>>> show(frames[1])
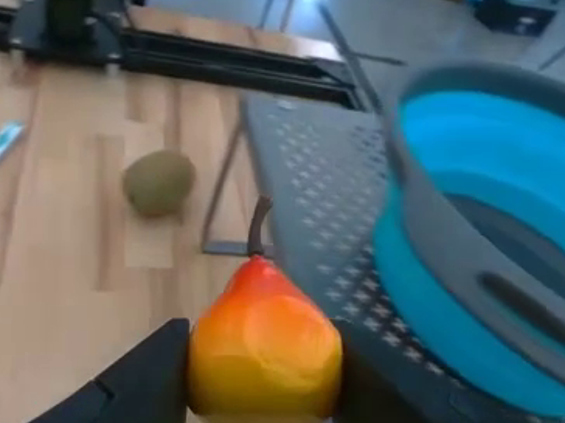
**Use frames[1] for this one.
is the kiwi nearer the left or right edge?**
left

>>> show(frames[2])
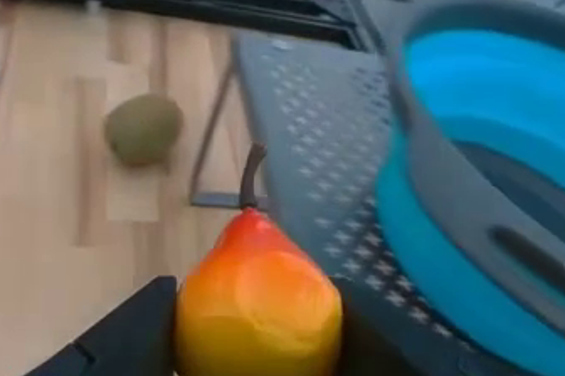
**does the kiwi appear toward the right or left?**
left

